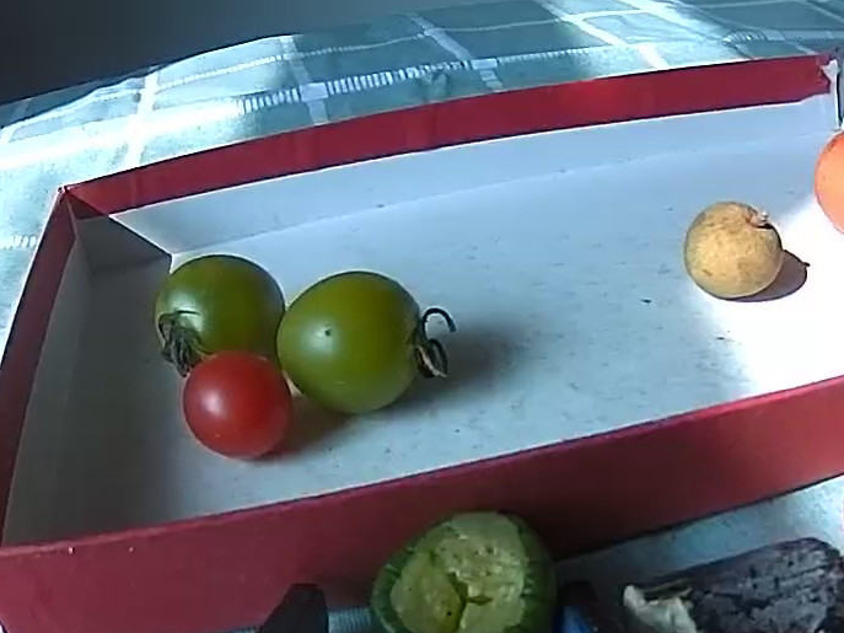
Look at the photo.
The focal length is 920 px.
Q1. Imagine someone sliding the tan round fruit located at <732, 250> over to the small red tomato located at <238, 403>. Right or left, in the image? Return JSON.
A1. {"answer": "left"}

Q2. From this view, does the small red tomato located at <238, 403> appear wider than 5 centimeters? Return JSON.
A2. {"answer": false}

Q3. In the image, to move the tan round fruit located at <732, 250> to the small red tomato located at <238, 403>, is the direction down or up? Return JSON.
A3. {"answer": "down"}

